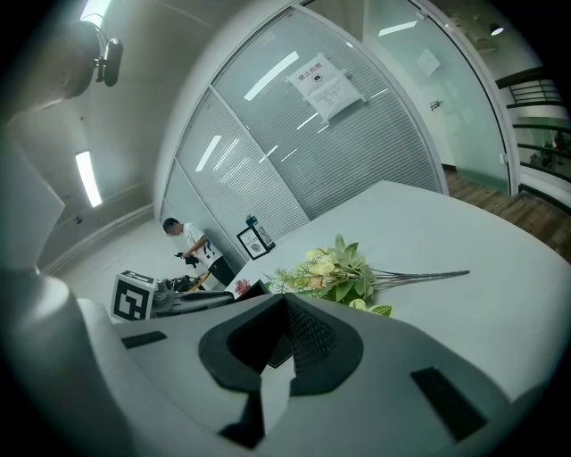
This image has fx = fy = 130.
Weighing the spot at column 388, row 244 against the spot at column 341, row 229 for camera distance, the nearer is the spot at column 388, row 244.
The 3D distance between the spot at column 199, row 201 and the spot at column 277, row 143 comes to 135 cm.
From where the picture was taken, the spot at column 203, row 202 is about 162 cm away.
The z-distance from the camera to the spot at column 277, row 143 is 97 cm.
